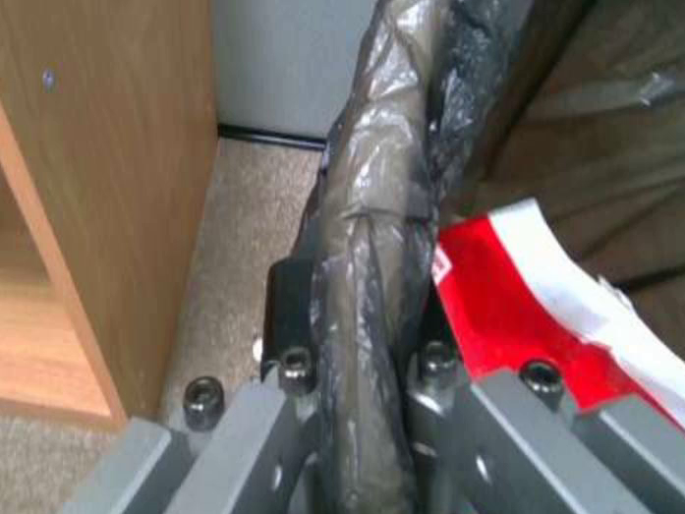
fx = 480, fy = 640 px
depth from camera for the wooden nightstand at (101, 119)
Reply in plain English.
It's 27.2 cm away.
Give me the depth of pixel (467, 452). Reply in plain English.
Depth: 9.3 cm.
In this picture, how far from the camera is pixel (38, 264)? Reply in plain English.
40.7 cm, roughly.
